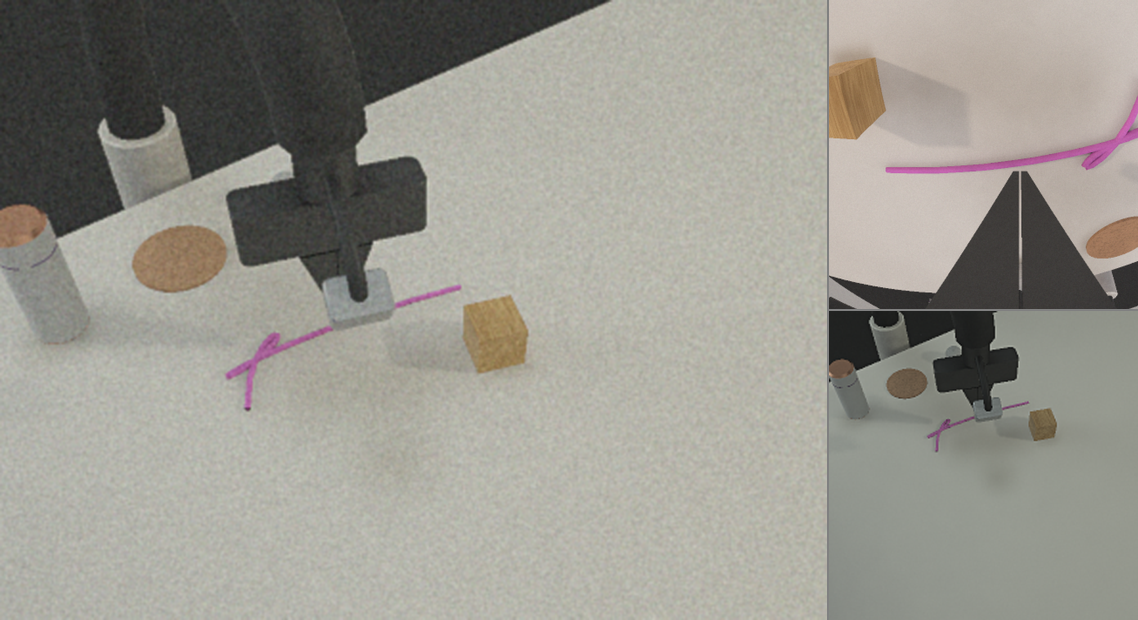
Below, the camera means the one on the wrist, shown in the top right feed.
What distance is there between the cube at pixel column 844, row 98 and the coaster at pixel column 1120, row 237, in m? Around 0.320 meters.
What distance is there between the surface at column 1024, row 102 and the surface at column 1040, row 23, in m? Around 0.057 meters.
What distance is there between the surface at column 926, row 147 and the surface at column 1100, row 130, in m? Around 0.146 meters.
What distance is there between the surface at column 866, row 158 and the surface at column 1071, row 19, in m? Around 0.221 meters.
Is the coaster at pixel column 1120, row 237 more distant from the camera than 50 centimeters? No.
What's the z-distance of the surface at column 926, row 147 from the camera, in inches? It's 7.7 inches away.
